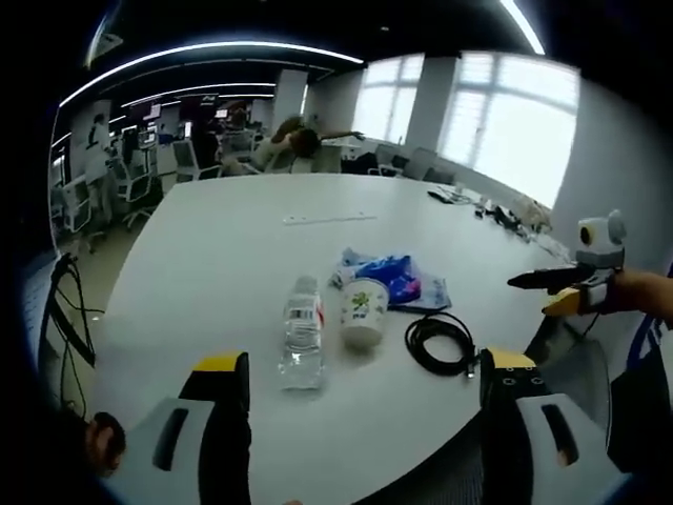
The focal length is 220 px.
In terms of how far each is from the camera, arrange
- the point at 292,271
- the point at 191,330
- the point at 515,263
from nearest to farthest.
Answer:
the point at 191,330, the point at 292,271, the point at 515,263

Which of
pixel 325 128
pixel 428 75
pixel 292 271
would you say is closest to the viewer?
pixel 292 271

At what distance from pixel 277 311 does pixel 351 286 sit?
0.404 ft

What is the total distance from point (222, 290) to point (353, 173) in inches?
102.79

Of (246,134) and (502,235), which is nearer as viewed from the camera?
(502,235)

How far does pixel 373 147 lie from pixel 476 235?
347.5 cm

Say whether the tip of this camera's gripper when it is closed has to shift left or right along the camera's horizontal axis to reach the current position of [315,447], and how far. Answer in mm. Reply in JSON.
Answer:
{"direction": "left", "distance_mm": 42}

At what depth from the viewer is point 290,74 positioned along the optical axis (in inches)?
156.01

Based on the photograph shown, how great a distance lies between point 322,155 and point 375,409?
3.64 meters

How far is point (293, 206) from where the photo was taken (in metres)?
0.68

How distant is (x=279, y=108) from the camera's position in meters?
4.41

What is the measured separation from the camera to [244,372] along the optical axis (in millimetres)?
88

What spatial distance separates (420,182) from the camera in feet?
4.86

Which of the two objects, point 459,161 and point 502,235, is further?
point 459,161

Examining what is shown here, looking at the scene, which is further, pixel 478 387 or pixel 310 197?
pixel 310 197

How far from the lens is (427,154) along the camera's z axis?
2.08 metres

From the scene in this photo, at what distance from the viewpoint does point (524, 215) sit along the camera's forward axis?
125.9cm

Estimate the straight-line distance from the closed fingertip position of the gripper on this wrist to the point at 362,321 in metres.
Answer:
0.15

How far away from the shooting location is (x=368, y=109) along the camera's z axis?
367.2cm

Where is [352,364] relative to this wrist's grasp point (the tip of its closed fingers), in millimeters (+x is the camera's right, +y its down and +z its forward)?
(-5, 87, 147)

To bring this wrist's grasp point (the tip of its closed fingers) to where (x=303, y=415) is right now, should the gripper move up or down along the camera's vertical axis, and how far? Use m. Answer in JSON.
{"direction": "down", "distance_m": 0.122}

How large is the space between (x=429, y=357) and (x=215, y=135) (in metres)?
2.56

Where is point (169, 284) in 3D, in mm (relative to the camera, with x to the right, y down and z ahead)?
(-350, 45, 300)

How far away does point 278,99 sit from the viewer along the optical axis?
4250 millimetres

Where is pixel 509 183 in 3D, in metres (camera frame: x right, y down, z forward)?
(1.688, -0.854, 1.967)

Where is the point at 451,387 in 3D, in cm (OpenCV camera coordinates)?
(13.0, 17.8, 25.4)

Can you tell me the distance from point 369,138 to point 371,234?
12.843 feet
